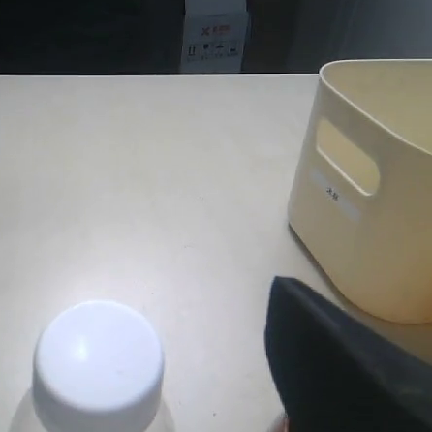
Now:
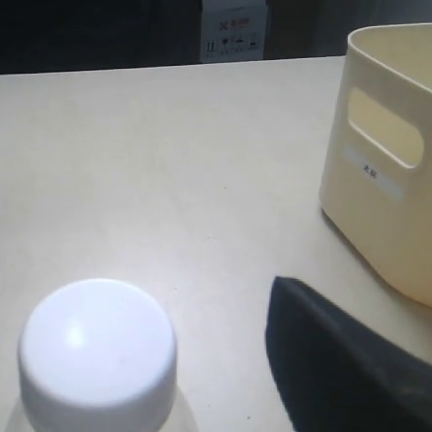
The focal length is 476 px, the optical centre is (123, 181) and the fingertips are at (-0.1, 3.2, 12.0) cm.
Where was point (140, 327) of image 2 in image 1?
[134, 343]
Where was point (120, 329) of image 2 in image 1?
[118, 345]
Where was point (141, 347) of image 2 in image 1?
[136, 360]
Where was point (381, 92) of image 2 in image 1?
[345, 125]
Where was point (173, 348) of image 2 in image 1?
[161, 361]
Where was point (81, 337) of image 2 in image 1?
[87, 352]
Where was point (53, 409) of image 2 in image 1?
[64, 411]
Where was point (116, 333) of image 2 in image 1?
[115, 349]
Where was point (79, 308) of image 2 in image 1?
[85, 327]
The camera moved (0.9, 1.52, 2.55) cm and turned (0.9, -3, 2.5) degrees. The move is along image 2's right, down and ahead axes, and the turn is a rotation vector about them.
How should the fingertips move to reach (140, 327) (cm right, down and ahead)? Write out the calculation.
In image 1: (134, 343)
Lens distortion: small
Corrected for the turn = (134, 343) rotated by (-0.9, 3, -2.5) degrees = (166, 351)
Shift in x = 166 - 140 = 26 px
Pixels from centre = 166 - 123 = 43 px
Depth = (focal length · move right - pixels from centre · move ahead) / shift = (476 · 0.9 - 43 · 2.55) / 26 = (428.4 - 109.65) / 26 = 318.75 / 26 = 12.3 cm
Right of the camera = (x - centre x) · depth / focal length = (140 - 123) · 12.3 / 476 = 0.4 cm
Down from the camera = (y - centre y) · depth / focal length = (327 - 181) · 12.3 / 476 = 3.8 cm
Offset = (right, down, depth) - fingertips = (0.4, 3.8, 12.3) - (-0.1, 3.2, 12.0) = (0.5, 0.6, 0.3) cm
Is that point where the fingertips would close? yes
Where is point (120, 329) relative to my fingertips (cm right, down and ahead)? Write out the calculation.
In image 1: (118, 345)
Lens distortion: small
Corrected for the turn = (118, 345) rotated by (-0.9, 3, -2.5) degrees = (150, 353)
Shift in x = 150 - 120 = 30 px
Pixels from centre = 150 - 123 = 27 px
Depth = (focal length · move right - pixels from centre · move ahead) / shift = (476 · 0.9 - 27 · 2.55) / 30 = (428.4 - 68.85) / 30 = 359.55 / 30 = 12.0 cm
Right of the camera = (x - centre x) · depth / focal length = (120 - 123) · 12.0 / 476 = -0.1 cm
Down from the camera = (y - centre y) · depth / focal length = (329 - 181) · 12.0 / 476 = 3.7 cm
Offset = (right, down, depth) - fingertips = (-0.1, 3.7, 12.0) - (-0.1, 3.2, 12.0) = (0.0, 0.5, 0.0) cm
Is that point where the fingertips would close? yes
